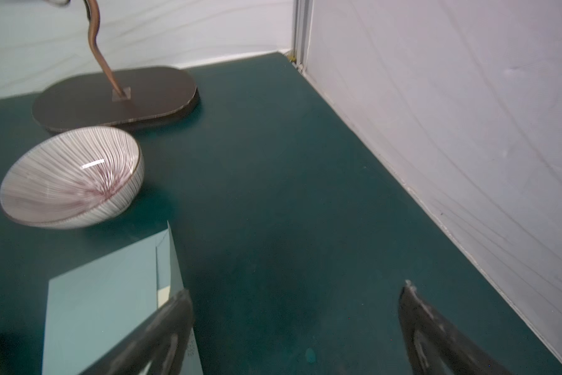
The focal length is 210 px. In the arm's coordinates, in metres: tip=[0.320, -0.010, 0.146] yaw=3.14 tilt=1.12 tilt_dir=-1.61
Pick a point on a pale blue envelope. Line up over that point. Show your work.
Pale blue envelope: at (108, 304)
Where the gripper would land: (282, 331)
Gap right in the image ≈ -0.165 m
Gap up in the image ≈ 0.017 m
Image right, in the arm's axes = (cos(yaw), sin(yaw)) = (cos(3.14), sin(3.14)) = (-1.000, 0.002)
Image up, in the arm's axes = (-sin(yaw), cos(yaw)) = (-0.002, -1.000)
Move = gap right × image right + gap up × image up = -0.165 × (-1.000, 0.002) + 0.017 × (-0.002, -1.000) = (0.165, -0.017) m
New position = tip + move = (0.320, -0.010) + (0.165, -0.017) = (0.485, -0.027) m
Length of the move = √(0.165² + (-0.017)²) = 0.166 m
Lined up before the move (within 0.02 m)? 0.166 ≥ 0.02, so no
